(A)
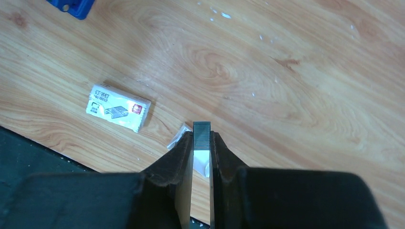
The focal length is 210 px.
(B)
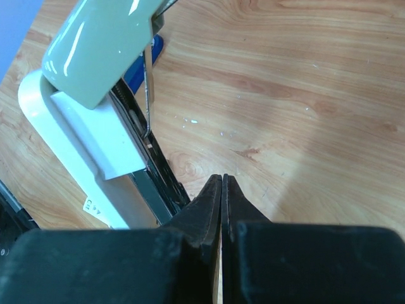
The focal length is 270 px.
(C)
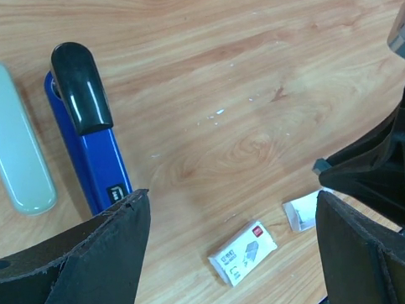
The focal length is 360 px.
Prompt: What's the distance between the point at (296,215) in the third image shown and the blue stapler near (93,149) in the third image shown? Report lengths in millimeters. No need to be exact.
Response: 201

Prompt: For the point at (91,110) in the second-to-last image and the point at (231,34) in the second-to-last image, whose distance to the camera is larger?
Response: point at (231,34) in the second-to-last image

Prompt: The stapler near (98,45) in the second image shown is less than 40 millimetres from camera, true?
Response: No.

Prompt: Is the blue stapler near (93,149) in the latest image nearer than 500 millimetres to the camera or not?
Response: Yes.

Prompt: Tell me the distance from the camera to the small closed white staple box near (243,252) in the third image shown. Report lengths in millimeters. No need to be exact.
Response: 311

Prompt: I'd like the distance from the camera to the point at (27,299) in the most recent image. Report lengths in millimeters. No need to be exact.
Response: 63

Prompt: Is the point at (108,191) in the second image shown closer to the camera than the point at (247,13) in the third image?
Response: Yes.

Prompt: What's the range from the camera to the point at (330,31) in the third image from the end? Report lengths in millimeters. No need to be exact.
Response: 188

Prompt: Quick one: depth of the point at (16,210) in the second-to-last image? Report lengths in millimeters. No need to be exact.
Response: 421

